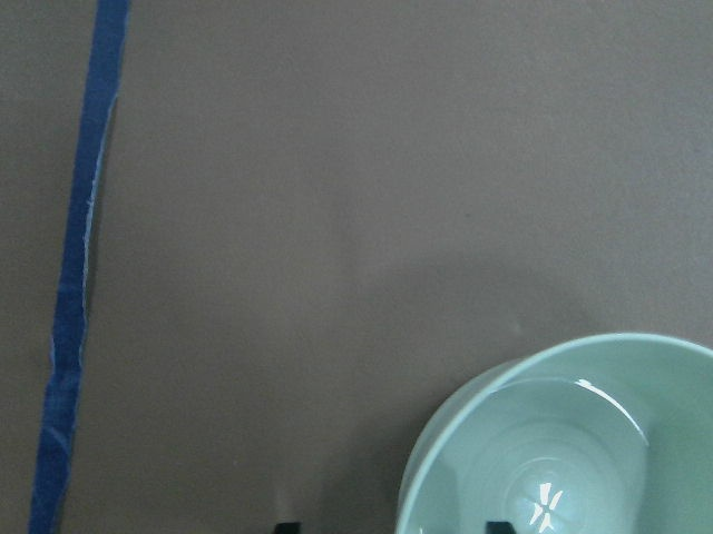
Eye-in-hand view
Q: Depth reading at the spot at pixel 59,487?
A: 16 cm
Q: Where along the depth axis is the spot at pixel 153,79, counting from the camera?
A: 16 cm
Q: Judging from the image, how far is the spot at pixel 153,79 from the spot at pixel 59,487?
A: 13 cm
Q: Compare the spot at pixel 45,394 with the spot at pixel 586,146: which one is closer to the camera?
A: The spot at pixel 45,394
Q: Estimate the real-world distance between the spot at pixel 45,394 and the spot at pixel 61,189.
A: 6 cm
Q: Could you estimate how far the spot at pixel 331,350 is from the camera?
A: 17 cm
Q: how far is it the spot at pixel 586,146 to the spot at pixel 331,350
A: 11 cm
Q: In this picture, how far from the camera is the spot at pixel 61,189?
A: 16 cm
